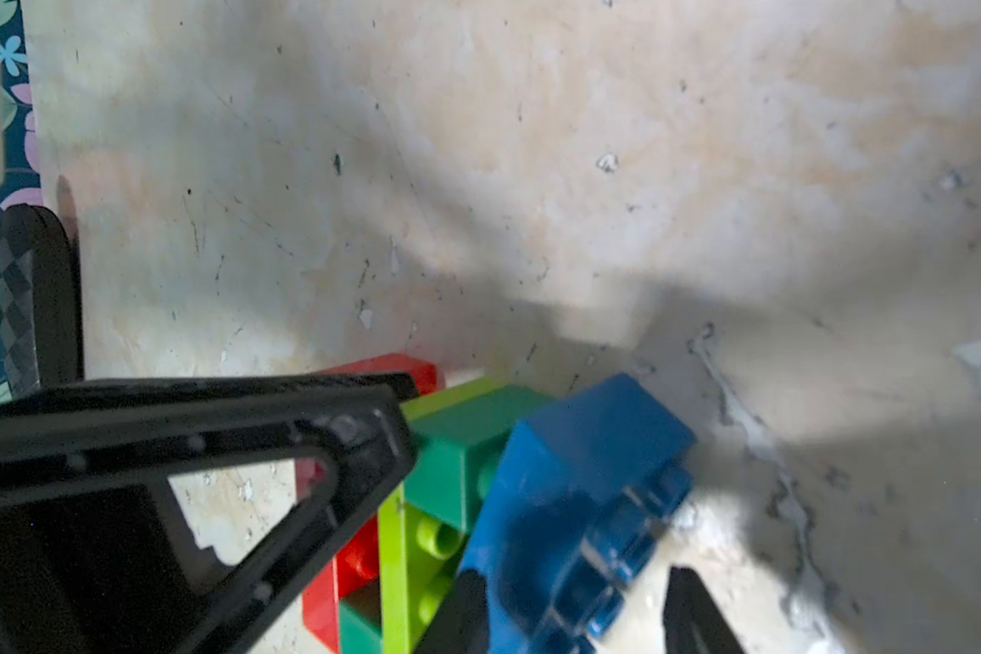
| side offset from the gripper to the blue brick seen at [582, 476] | Right 0.3 centimeters. |
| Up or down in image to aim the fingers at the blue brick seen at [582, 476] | Up. |
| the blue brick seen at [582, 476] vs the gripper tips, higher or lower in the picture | Higher. |
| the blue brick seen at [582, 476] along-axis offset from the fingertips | 0.5 centimeters. |
